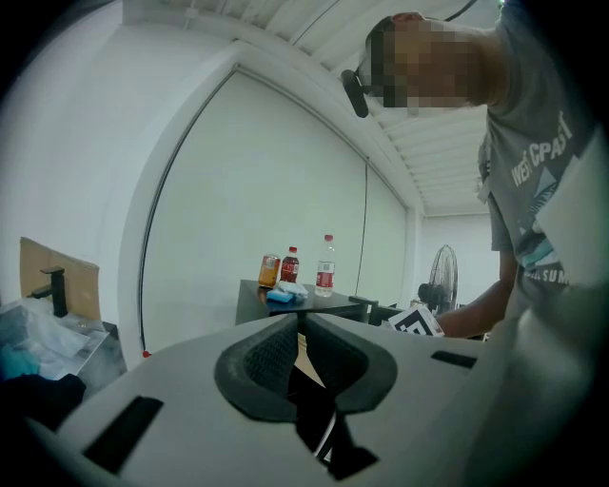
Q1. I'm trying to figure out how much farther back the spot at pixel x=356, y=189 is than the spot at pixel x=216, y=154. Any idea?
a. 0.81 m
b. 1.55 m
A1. a. 0.81 m

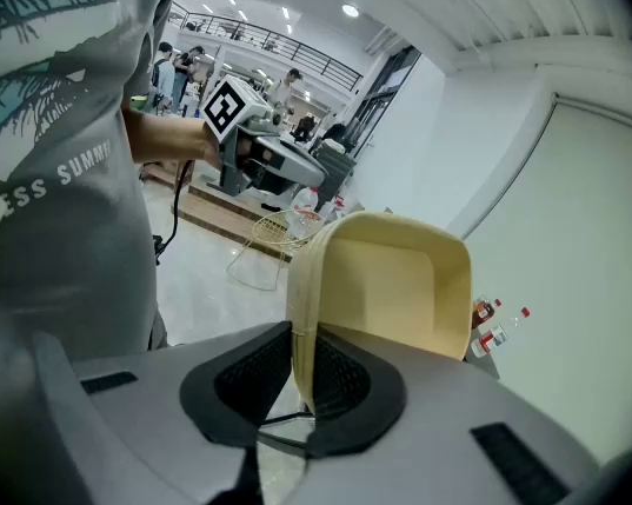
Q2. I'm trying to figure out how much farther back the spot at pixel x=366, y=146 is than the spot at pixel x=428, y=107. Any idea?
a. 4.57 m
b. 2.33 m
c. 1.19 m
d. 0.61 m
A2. c. 1.19 m

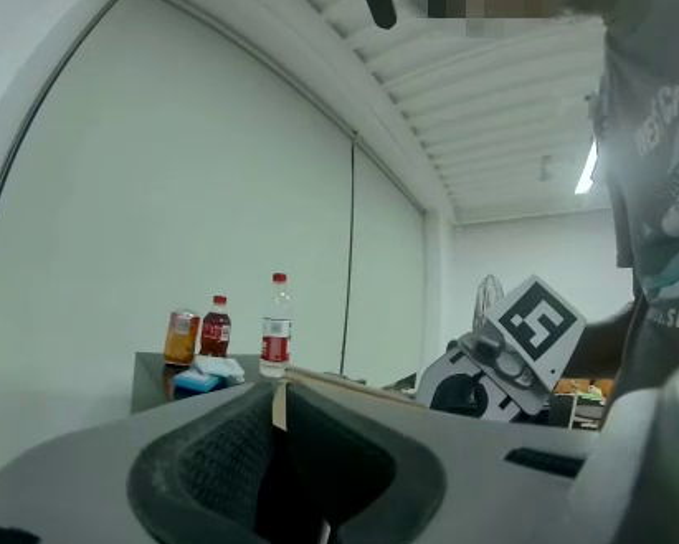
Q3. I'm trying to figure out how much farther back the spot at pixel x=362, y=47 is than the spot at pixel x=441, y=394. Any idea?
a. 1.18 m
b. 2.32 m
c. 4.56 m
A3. a. 1.18 m

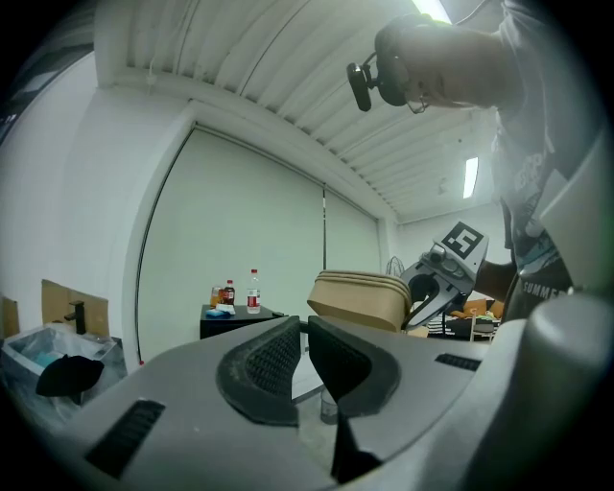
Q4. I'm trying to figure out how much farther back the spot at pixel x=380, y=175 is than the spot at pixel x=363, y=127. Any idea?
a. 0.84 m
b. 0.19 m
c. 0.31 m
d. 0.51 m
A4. a. 0.84 m

